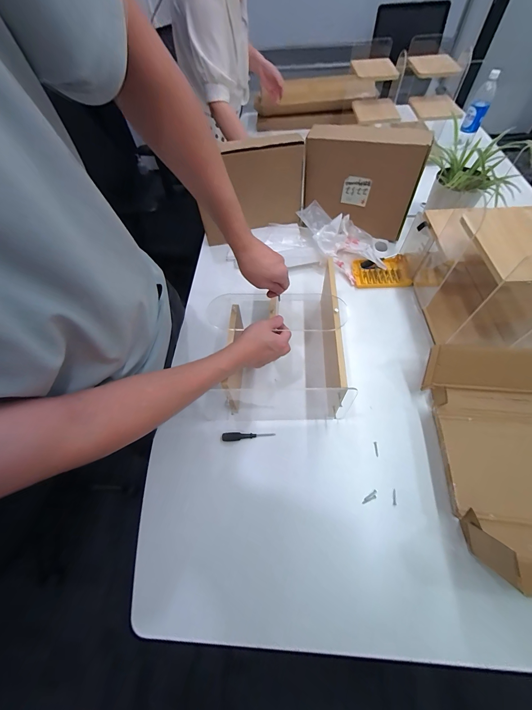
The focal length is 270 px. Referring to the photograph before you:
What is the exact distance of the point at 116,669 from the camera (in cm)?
82.7

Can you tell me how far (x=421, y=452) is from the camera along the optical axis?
53.8 cm

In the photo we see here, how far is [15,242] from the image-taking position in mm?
199

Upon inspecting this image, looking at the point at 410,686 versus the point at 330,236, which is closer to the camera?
the point at 330,236

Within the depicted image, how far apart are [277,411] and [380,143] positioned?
0.714 meters

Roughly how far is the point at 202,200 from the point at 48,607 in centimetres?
125.0

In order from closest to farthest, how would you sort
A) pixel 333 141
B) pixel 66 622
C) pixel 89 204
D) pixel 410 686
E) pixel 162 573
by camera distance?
1. pixel 89 204
2. pixel 162 573
3. pixel 333 141
4. pixel 66 622
5. pixel 410 686

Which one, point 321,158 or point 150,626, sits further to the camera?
point 321,158

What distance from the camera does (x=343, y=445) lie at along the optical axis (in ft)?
1.828

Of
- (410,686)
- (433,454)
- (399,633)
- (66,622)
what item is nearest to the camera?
(399,633)

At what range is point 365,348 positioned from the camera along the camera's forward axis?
66.7cm

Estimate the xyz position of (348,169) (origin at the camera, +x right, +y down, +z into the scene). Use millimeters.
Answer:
(236, -529, 768)

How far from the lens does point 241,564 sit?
1.569 ft

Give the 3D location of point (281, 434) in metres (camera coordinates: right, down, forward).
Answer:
(0.034, 0.169, 0.574)

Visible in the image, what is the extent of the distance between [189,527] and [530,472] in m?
0.656

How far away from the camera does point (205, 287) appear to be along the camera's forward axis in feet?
2.659

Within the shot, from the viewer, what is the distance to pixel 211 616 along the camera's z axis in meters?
0.426

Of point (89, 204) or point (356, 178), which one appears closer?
point (89, 204)

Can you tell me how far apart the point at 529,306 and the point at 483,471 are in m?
0.458

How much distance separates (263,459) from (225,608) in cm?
23.7

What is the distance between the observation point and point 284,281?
489mm

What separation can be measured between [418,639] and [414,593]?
0.171 feet

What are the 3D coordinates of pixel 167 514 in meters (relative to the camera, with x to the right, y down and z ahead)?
(-0.189, 0.304, 0.515)
